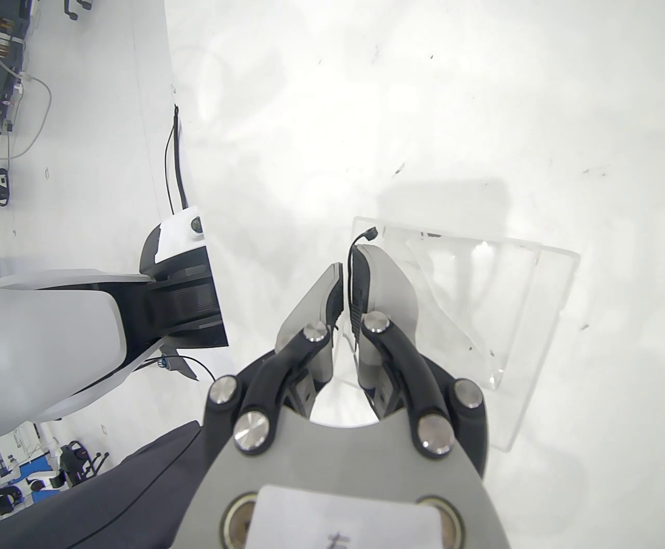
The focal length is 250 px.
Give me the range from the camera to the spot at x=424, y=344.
The depth is 0.159 m.
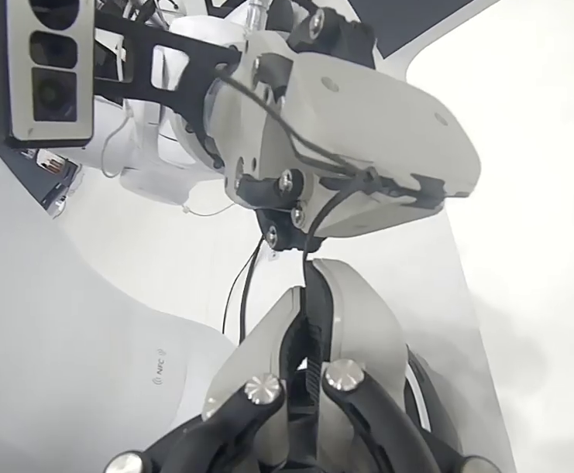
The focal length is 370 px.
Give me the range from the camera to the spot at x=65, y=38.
The depth is 0.127 m.
